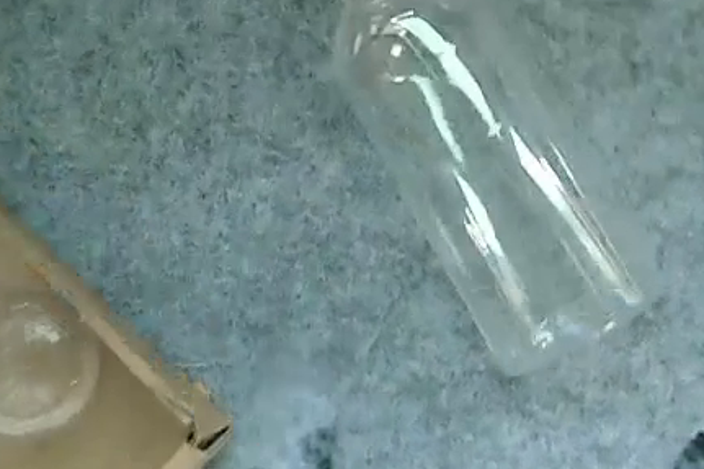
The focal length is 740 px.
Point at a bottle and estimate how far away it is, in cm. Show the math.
Location: (438, 80)
Opposite edges: (399, 179), (541, 98)
Apparent span = √((541 - 399)² + (179 - 98)²) = 163 px
Physical span ≈ 4.4 cm
Depth = focal length × physical span / apparent span = 740 × 4.4 / 163 = 20.0 cm
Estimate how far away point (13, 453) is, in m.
0.197
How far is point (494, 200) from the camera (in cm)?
19.8
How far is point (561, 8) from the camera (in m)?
0.198
